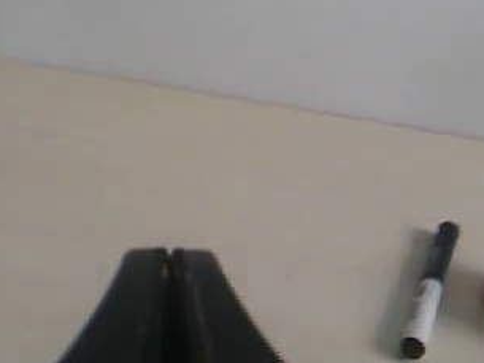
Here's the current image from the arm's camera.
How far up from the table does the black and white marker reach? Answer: 0.6 inches
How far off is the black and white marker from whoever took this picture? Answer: 20.0 inches
